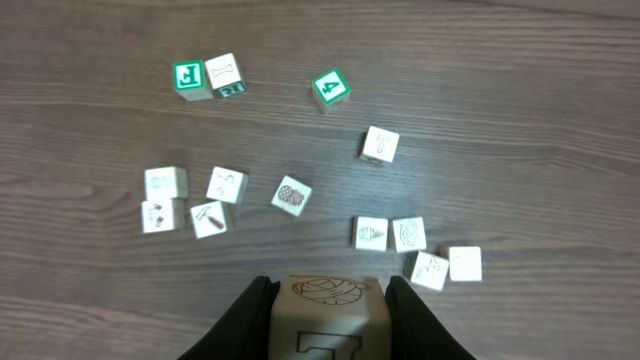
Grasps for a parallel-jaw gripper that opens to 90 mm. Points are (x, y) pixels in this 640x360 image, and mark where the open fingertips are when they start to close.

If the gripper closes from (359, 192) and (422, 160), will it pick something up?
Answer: No

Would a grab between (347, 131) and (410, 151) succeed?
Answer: Yes

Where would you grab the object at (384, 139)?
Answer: [[352, 141], [400, 156]]

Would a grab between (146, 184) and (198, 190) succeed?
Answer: Yes

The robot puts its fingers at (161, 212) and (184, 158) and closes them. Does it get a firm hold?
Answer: No

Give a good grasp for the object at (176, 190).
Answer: [[168, 162], [173, 238]]

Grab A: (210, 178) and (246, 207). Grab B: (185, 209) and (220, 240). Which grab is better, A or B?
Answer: A

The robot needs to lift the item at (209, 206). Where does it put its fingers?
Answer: [[207, 245], [243, 166]]

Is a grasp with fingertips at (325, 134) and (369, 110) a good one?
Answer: No

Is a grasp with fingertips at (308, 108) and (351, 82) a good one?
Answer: Yes

